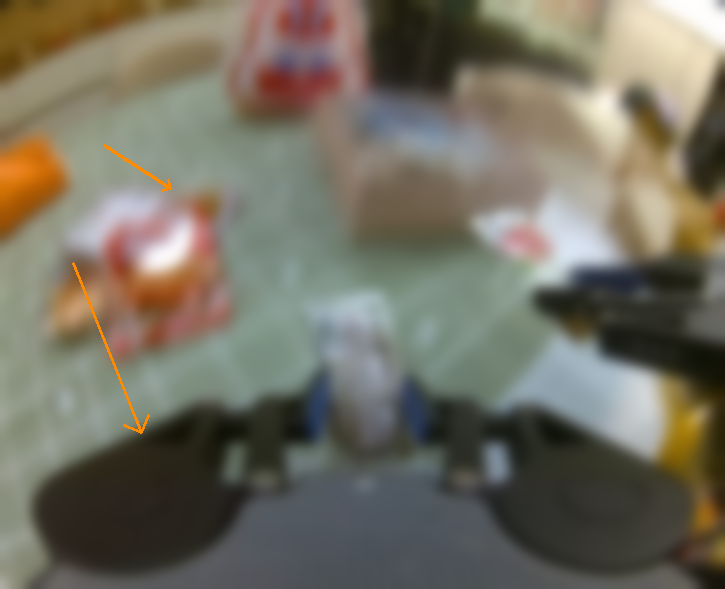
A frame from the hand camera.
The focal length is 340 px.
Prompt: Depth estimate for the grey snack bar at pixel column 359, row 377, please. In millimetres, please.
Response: Estimated at 144mm.

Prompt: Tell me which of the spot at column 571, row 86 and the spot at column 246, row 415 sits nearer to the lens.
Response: The spot at column 246, row 415.

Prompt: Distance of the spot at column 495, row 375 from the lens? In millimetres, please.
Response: 218mm or so.

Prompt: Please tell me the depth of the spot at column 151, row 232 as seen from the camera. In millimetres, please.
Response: I'd estimate 238mm.

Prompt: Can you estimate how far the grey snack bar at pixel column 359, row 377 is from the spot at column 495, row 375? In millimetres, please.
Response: Roughly 120mm.

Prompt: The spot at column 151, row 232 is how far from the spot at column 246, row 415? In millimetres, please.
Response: Looks like 223mm.

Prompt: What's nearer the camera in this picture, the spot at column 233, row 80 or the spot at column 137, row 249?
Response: The spot at column 137, row 249, it seems.

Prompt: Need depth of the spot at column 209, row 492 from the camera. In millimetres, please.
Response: That's 53mm.

